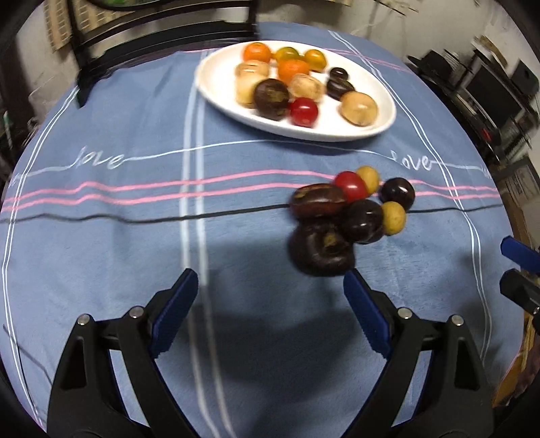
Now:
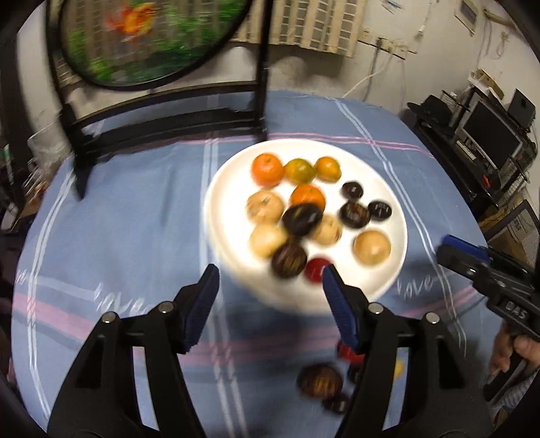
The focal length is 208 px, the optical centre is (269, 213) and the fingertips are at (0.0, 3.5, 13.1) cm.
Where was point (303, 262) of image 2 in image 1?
[285, 97]
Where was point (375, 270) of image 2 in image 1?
[362, 128]
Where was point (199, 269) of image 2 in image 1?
[184, 117]
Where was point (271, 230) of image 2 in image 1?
[255, 75]
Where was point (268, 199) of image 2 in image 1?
[255, 65]
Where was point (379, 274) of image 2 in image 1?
[367, 129]
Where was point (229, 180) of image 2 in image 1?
[221, 60]
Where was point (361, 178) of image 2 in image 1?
[348, 68]
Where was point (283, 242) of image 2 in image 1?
[265, 79]
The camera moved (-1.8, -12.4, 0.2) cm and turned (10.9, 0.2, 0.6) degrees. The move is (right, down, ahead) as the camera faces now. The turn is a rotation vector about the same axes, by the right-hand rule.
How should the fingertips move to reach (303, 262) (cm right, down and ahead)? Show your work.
Same point in image 1: (285, 97)
Lens distortion: too large to triangulate
Depth by eye ~ 19.4 cm
Right of the camera = (x - centre x) * depth / focal length = (303 - 269) * 19.4 / 208 = 3.2 cm
Down from the camera = (y - centre y) * depth / focal length = (262 - 213) * 19.4 / 208 = 4.6 cm
Offset = (right, down, depth) - fingertips = (3.2, 4.6, 19.4) - (0.0, 3.5, 13.1) = (3.2, 1.1, 6.3) cm
Is that point where the fingertips would close? no
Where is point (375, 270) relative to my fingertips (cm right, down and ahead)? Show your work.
Same point in image 1: (362, 128)
Lens distortion: too large to triangulate
Depth by eye ~ 21.6 cm
Right of the camera ~ 12.4 cm
Down from the camera ~ 6.7 cm
Offset = (right, down, depth) - fingertips = (12.4, 6.7, 21.6) - (0.0, 3.5, 13.1) = (12.4, 3.2, 8.5) cm
Is that point where the fingertips would close? no
